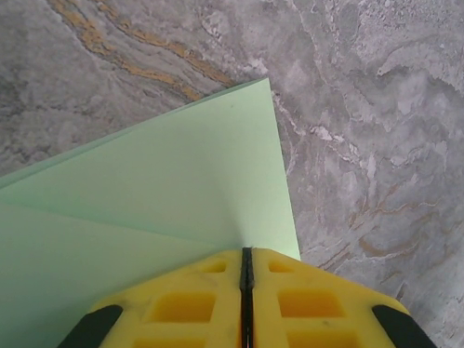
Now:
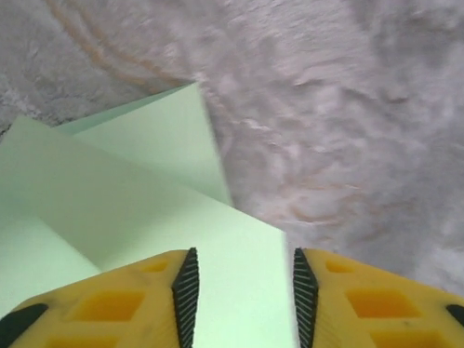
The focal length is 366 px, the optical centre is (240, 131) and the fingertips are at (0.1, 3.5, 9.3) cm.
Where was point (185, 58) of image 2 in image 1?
[236, 37]
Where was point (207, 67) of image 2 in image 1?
[267, 51]
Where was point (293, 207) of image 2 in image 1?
[363, 241]
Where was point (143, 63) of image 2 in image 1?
[172, 46]
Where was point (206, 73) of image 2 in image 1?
[266, 60]
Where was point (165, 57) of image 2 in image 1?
[207, 35]
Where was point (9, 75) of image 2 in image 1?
out of view
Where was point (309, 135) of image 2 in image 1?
[387, 143]
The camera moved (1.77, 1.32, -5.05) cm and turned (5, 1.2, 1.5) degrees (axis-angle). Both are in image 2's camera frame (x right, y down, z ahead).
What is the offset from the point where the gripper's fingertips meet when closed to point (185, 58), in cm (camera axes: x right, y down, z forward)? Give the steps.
Match in image 1: (236, 37)
Lens distortion: small
Without the rotation = (236, 37) rotated by (-5, -1.2, -1.5) degrees = (226, 71)
Parallax in x = 226 − 185 = 41 px
Pixels from centre = 226 − 240 = -14 px
Depth = (focal length × move right − pixels from centre × move ahead) ÷ parallax = (366 × 1.77 − (-14) × (-5.05)) ÷ 41 = (647.82 − 70.7) ÷ 41 = 577.12 ÷ 41 = 14.1 cm
Right of the camera = (x − centre x) × depth ÷ focal length = (185 − 240) × 14.1 ÷ 366 = -2.1 cm
Down from the camera = (y − centre y) × depth ÷ focal length = (58 − 131) × 14.1 ÷ 366 = -2.8 cm
From the fingertips = (right, down, depth) − fingertips = (-2.1, -2.8, 14.1) − (0.1, 3.5, 9.3) = (-2.2, -6.3, 4.8) cm
Would the fingertips close on that exact spot? no
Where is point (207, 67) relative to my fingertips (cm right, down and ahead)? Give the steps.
Match in image 1: (267, 51)
Lens distortion: small
Without the rotation = (267, 51) rotated by (-5, -1.2, -1.5) degrees = (257, 83)
Parallax in x = 257 − 207 = 50 px
Pixels from centre = 257 − 240 = 17 px
Depth = (focal length × move right − pixels from centre × move ahead) ÷ parallax = (366 × 1.77 − 17 × (-5.05)) ÷ 50 = (647.82 − (-85.85)) ÷ 50 = 733.67 ÷ 50 = 14.7 cm
Right of the camera = (x − centre x) × depth ÷ focal length = (207 − 240) × 14.7 ÷ 366 = -1.3 cm
Down from the camera = (y − centre y) × depth ÷ focal length = (67 − 131) × 14.7 ÷ 366 = -2.6 cm
From the fingertips = (right, down, depth) − fingertips = (-1.3, -2.6, 14.7) − (0.1, 3.5, 9.3) = (-1.4, -6.1, 5.4) cm
Would the fingertips close on that exact spot? no
